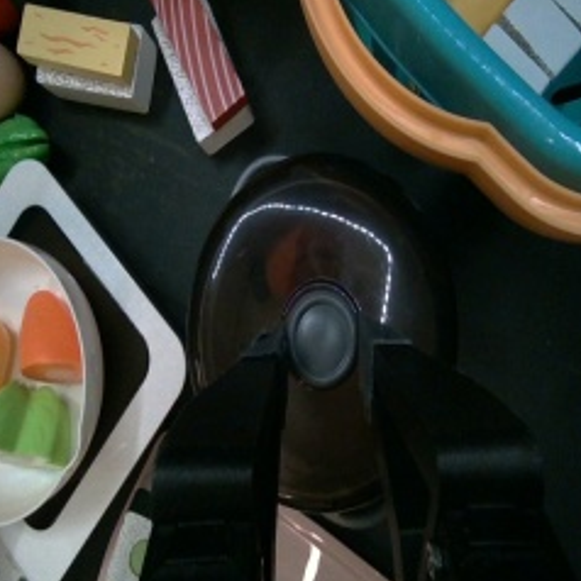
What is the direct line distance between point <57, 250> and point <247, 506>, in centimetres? About 23.0 centimetres, straight-line.
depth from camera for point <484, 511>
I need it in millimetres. Maybe 69 millimetres.
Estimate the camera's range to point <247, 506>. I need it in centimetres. 7.1 centimetres or so.
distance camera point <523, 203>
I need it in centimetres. Its depth is about 12.2 centimetres.
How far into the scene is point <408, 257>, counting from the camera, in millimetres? 158 millimetres, roughly.
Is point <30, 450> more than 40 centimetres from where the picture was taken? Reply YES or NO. NO
